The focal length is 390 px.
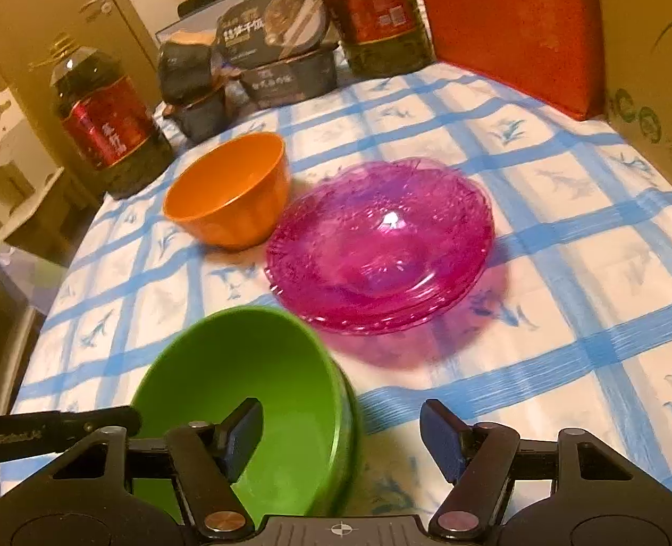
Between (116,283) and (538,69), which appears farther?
(116,283)

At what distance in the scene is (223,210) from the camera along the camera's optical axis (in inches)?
13.99

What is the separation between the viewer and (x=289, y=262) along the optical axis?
33.0 centimetres

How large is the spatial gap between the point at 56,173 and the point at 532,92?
6.014 feet

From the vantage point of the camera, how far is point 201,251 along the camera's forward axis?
1.443 feet

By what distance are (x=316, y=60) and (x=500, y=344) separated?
1.791 feet

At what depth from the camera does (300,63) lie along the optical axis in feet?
1.943

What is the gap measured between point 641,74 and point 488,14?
0.238 m

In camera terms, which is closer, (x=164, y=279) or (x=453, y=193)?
(x=453, y=193)

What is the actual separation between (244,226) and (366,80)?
16.38 inches

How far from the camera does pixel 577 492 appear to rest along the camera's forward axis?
0.055 m

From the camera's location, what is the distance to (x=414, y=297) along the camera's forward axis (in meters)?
0.271

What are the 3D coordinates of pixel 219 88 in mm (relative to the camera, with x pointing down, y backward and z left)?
(-340, -649, 210)

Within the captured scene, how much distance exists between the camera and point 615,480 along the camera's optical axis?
0.182ft

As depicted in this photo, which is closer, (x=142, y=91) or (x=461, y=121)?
(x=461, y=121)

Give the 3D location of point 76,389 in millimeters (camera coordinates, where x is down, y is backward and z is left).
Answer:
(128, -377, 304)

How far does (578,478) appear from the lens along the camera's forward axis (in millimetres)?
59
